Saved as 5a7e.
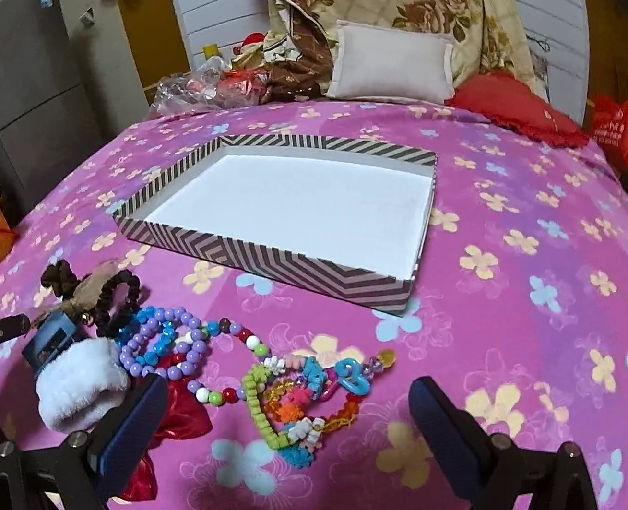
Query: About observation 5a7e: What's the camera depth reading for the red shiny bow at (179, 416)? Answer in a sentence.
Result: The camera sees the red shiny bow at (179, 416) at a depth of 14.1 cm.
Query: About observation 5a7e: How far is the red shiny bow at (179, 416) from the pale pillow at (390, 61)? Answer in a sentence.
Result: A string stretched from the red shiny bow at (179, 416) to the pale pillow at (390, 61) would measure 103.7 cm.
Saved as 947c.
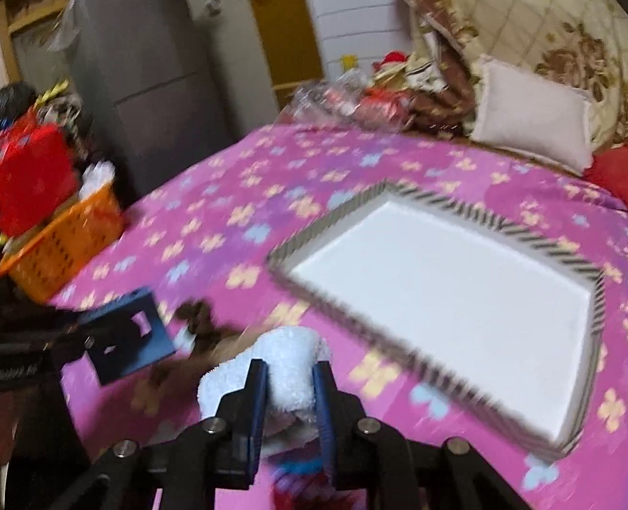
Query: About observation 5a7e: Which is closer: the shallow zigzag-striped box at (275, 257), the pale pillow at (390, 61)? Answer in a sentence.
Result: Of the two, the shallow zigzag-striped box at (275, 257) and the pale pillow at (390, 61), the one nearest the camera is the shallow zigzag-striped box.
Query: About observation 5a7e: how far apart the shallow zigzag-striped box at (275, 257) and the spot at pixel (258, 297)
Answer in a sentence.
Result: The spot at pixel (258, 297) lies at a distance from the shallow zigzag-striped box at (275, 257) of about 3.7 cm.
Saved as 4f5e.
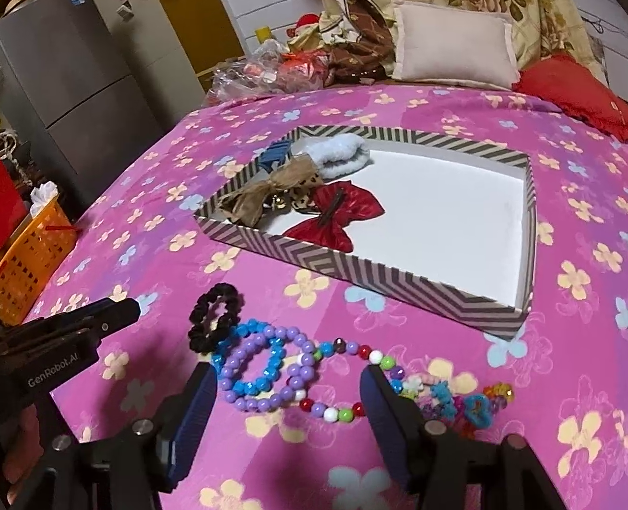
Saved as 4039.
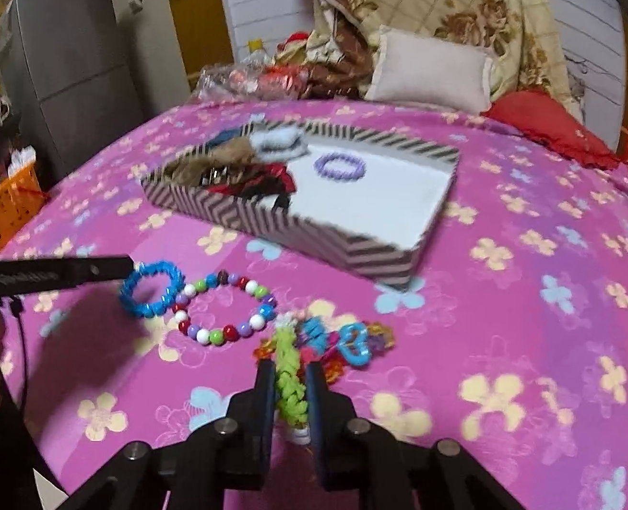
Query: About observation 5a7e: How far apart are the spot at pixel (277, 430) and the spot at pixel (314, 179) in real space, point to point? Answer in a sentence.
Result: The direct distance between the spot at pixel (277, 430) and the spot at pixel (314, 179) works out to 28.6 cm.
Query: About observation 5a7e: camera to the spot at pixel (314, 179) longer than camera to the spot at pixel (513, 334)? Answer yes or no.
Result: yes
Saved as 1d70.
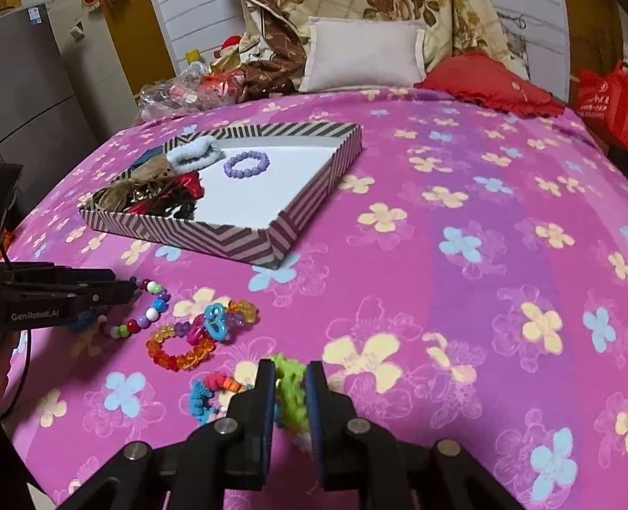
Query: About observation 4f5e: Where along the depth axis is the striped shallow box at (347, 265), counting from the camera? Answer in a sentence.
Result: The image puts the striped shallow box at (347, 265) at a depth of 21.8 cm.
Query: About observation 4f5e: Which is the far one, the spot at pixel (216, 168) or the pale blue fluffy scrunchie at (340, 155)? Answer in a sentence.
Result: Checking the spot at pixel (216, 168) against the pale blue fluffy scrunchie at (340, 155), the farther from the camera turns out to be the spot at pixel (216, 168).
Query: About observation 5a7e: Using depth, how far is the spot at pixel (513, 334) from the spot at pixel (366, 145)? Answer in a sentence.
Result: Between the spot at pixel (513, 334) and the spot at pixel (366, 145), the distance is 27.7 cm.
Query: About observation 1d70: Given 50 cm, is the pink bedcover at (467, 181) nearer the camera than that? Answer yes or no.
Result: yes
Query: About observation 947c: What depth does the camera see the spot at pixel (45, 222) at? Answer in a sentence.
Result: The camera is separated from the spot at pixel (45, 222) by 38.2 cm.
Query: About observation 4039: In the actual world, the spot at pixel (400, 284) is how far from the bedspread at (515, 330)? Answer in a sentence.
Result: The vector from the spot at pixel (400, 284) to the bedspread at (515, 330) has a length of 9.1 cm.
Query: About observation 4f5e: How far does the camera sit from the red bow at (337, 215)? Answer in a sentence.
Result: The red bow at (337, 215) is at a depth of 28.1 cm.
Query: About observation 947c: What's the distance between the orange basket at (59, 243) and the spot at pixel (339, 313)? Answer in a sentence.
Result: A string stretched from the orange basket at (59, 243) to the spot at pixel (339, 313) would measure 53.9 cm.
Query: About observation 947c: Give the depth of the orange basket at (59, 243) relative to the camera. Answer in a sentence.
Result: From the lens, the orange basket at (59, 243) is about 40.7 cm away.
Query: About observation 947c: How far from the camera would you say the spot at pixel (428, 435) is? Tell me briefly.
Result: The spot at pixel (428, 435) sits 17.0 cm from the camera.
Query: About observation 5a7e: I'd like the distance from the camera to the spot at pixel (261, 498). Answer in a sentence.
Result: In camera coordinates, the spot at pixel (261, 498) has a depth of 11.4 cm.
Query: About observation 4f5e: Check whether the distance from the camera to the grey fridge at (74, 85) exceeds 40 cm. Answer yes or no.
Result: yes
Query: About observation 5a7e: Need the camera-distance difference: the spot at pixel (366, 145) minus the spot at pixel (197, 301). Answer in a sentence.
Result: Relative to the camera, the spot at pixel (366, 145) is deeper than the spot at pixel (197, 301) by 12.9 cm.
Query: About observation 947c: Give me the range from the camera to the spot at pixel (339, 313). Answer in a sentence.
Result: The distance between the camera and the spot at pixel (339, 313) comes out to 24.0 cm.
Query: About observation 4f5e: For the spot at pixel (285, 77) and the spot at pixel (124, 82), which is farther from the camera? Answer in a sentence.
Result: Of the two, the spot at pixel (285, 77) and the spot at pixel (124, 82), the farther is the spot at pixel (124, 82).
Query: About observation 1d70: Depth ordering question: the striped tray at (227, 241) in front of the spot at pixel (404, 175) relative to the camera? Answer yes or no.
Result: yes
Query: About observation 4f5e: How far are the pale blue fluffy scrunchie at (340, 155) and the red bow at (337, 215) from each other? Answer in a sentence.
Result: A string stretched from the pale blue fluffy scrunchie at (340, 155) to the red bow at (337, 215) would measure 10.2 cm.
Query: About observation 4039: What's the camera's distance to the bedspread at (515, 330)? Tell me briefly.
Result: The depth of the bedspread at (515, 330) is 16.2 cm.
